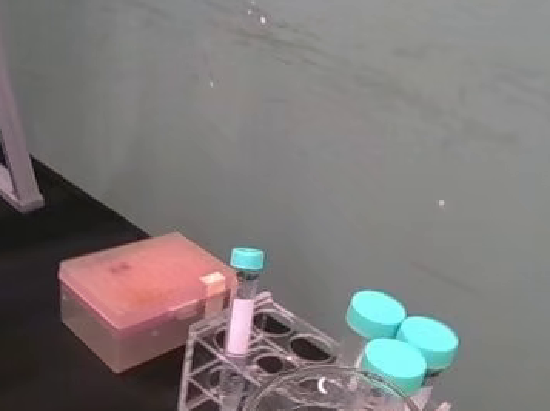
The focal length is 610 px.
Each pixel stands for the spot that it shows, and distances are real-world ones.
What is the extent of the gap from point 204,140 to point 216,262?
0.48 metres

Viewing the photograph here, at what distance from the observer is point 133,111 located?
106.8cm

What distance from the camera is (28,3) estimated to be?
3.991ft

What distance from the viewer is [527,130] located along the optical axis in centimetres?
63.5

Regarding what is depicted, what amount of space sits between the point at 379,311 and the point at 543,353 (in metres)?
0.41

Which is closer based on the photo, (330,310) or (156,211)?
(330,310)

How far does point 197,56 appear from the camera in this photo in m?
0.93

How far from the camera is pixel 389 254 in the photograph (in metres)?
0.78

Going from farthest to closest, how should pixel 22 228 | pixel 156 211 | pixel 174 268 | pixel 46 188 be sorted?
pixel 156 211 > pixel 46 188 > pixel 22 228 > pixel 174 268

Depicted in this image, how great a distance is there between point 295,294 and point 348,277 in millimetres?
109

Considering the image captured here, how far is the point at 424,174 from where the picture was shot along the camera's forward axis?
724 millimetres

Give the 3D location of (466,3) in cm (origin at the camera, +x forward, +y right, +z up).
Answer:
(65.1, 20.3, 21.4)

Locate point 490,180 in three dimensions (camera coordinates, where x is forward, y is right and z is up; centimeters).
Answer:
(67.2, 23.9, 2.7)

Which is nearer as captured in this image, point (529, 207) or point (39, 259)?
point (39, 259)

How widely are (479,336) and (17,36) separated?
1078 millimetres

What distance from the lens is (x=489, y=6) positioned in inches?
25.04

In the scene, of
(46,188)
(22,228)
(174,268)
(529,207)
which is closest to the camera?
(174,268)

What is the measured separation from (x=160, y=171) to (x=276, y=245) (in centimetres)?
27.2

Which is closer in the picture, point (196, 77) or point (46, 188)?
point (46, 188)

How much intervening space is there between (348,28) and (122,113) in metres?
0.50

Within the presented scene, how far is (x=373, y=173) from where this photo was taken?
30.28 inches

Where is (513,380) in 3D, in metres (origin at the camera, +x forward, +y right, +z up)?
(0.700, 0.282, -0.208)

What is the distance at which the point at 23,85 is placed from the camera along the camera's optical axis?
4.257 feet
